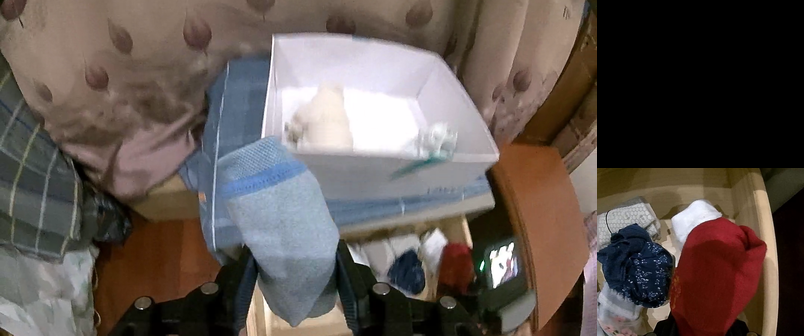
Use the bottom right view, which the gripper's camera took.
Query: Which one is closer up, the surface at [598, 172] or the pale wooden drawer seen at [750, 191]?
Result: the pale wooden drawer seen at [750, 191]
Query: Which of these two is further from the camera: the surface at [713, 285], the surface at [740, 208]?
Result: the surface at [740, 208]
Query: Estimate how far from the lens the surface at [718, 183] is.
Result: 204 mm
Query: How far away does the surface at [645, 198] sit from the point where this was shot?
Result: 196 mm
Query: Can you tell how far the surface at [663, 187] is from the camera?
Result: 200 mm
